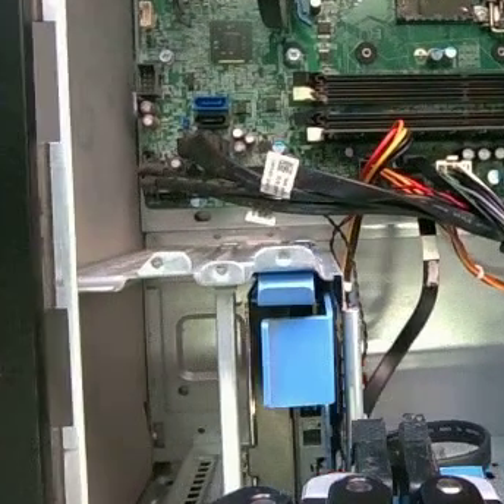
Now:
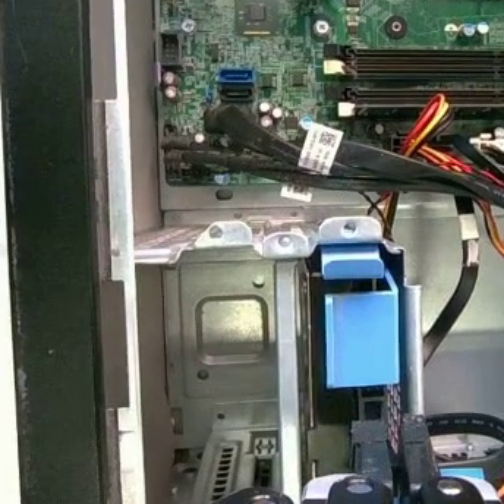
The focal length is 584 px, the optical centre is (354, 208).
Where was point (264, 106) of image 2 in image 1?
[237, 132]
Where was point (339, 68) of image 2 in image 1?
[308, 94]
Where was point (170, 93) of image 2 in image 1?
[147, 120]
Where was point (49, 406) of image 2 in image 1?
out of view
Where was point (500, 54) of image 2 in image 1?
[468, 77]
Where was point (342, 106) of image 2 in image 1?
[311, 131]
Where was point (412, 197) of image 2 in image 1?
[379, 218]
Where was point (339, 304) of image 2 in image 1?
[274, 328]
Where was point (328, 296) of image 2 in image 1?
[265, 321]
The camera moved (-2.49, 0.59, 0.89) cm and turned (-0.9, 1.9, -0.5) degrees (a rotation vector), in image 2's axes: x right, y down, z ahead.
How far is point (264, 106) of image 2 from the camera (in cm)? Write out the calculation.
In image 1: (237, 132)
Lens distortion: small
With the camera's turn undone = (237, 132) rotated by (0.9, -1.9, 0.5) degrees = (217, 121)
Shift in x = 217 - 264 = -47 px
Pixels from centre = 217 - 354 = -137 px
Depth = (focal length · move right - pixels from centre · move ahead) / shift = (584 · (-2.49) - (-137) · 0.89) / (-47) = (-1454.16 - (-121.93)) / (-47) = -1332.23 / (-47) = 28.3 cm
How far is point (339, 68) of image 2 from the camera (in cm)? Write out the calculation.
In image 1: (308, 94)
Lens distortion: small
With the camera's turn undone = (308, 94) rotated by (0.9, -1.9, 0.5) degrees = (289, 84)
Shift in x = 289 - 339 = -50 px
Pixels from centre = 289 - 354 = -65 px
Depth = (focal length · move right - pixels from centre · move ahead) / shift = (584 · (-2.49) - (-65) · 0.89) / (-50) = (-1454.16 - (-57.85)) / (-50) = -1396.31 / (-50) = 27.9 cm
